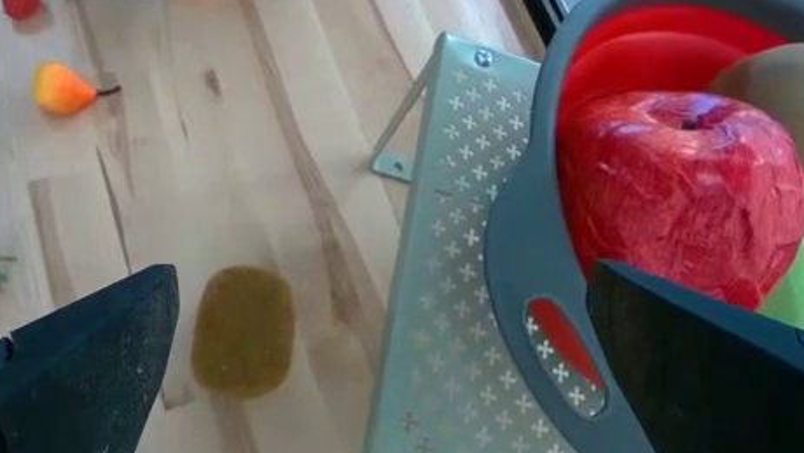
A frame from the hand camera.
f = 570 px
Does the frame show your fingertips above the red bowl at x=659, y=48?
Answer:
Nope.
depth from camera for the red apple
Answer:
15.6 centimeters.
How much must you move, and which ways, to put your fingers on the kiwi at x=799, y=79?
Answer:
That's 15.2 centimeters to the right, 2.3 centimeters up and 10.9 centimeters forward.
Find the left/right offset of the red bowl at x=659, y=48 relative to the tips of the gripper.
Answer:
Around 12.3 centimeters to the right.
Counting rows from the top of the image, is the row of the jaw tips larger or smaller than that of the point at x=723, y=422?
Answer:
The row number is smaller for the jaw tips.
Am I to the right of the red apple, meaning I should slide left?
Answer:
nope
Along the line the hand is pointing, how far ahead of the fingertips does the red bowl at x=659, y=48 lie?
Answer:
Approximately 15.3 centimeters.
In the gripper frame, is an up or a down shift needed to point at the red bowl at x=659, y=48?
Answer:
For pointing at the red bowl at x=659, y=48, the required vertical shift in the gripper frame is up.
